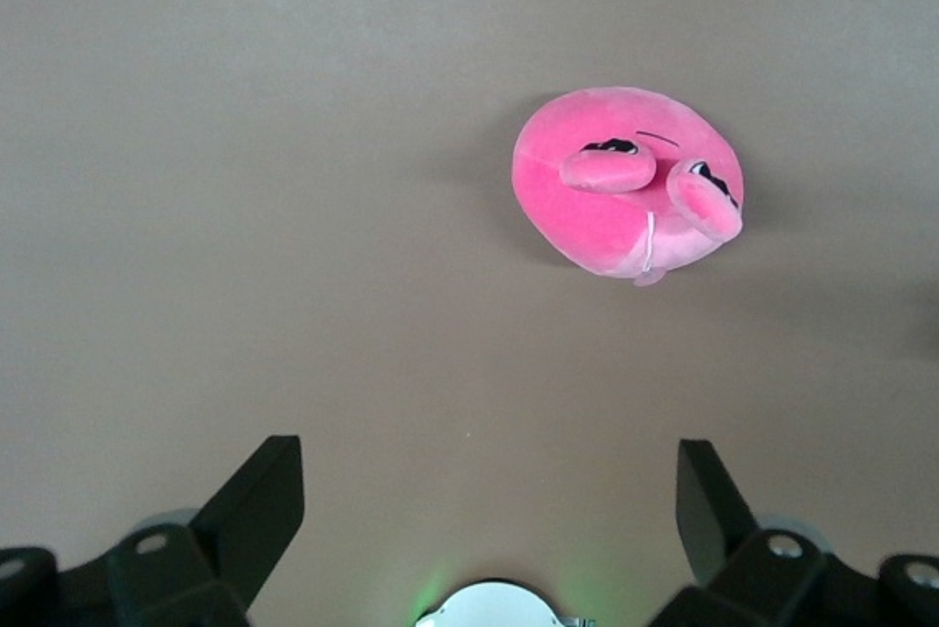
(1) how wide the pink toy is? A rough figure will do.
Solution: 16 centimeters
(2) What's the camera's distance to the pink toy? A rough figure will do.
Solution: 40 centimeters
